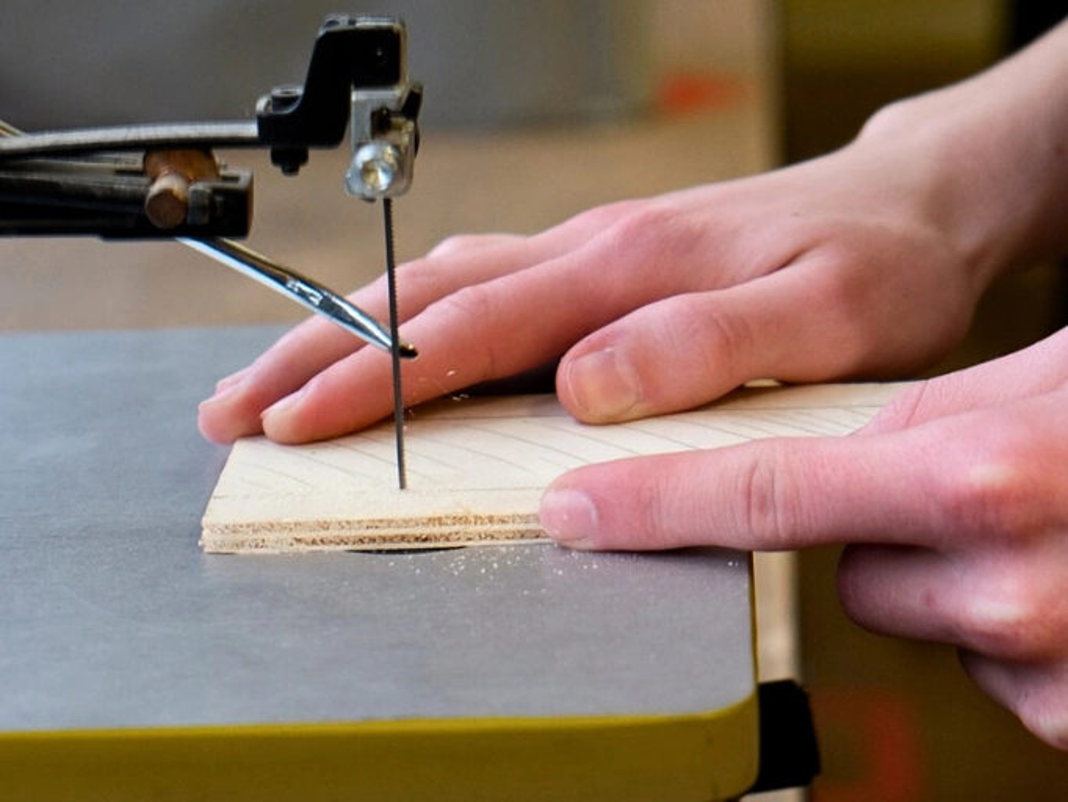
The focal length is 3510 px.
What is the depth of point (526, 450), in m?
0.772
